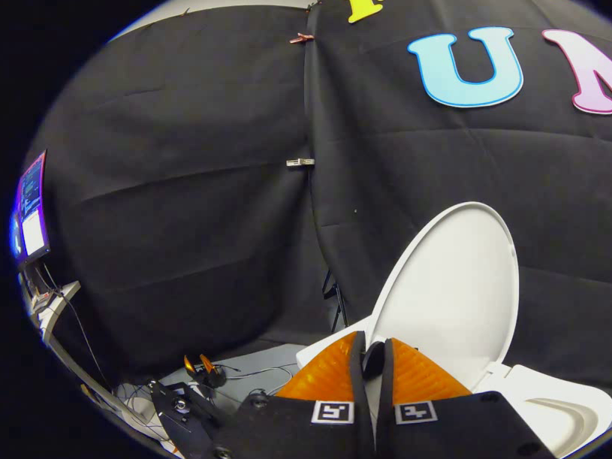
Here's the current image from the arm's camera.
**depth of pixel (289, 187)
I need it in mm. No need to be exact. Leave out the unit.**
1060

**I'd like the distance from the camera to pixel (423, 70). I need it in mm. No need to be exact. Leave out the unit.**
544

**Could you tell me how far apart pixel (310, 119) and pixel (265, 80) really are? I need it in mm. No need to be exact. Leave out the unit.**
307

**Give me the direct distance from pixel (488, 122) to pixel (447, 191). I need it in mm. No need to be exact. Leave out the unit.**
259

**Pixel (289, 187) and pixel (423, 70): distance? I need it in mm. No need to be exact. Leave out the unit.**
742

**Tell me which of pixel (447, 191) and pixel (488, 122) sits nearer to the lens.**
pixel (488, 122)

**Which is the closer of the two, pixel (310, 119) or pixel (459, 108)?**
pixel (459, 108)

